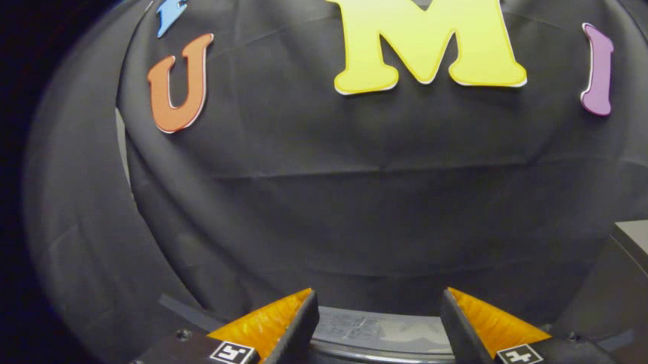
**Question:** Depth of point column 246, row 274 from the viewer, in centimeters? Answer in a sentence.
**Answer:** The camera sees point column 246, row 274 at a depth of 78.5 cm.

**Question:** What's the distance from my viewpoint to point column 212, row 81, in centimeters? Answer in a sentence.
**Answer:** The camera sees point column 212, row 81 at a depth of 53.2 cm.

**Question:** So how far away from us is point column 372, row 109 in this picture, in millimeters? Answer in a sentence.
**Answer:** Measured from the camera, point column 372, row 109 is 425 mm away.

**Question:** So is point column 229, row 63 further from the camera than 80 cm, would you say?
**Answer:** nope

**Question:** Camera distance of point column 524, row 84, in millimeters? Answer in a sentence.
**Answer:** Seen from the camera, point column 524, row 84 lies at a depth of 293 mm.

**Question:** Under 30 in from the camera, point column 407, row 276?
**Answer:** yep

